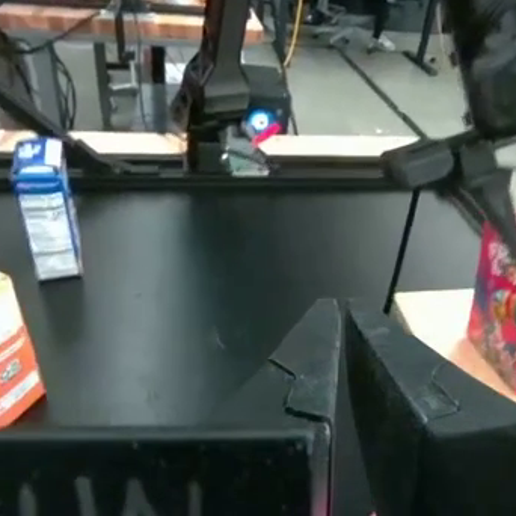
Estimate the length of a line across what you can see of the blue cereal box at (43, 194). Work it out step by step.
True size ≈ 13.6 cm
Endpoints: (33, 139), (58, 277)
Size in the image = sqrt((58 - 33)^2 + (277 - 139)^2) = 140 px
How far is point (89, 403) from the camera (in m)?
0.384
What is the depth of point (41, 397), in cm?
38.3
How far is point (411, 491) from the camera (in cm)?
6.4
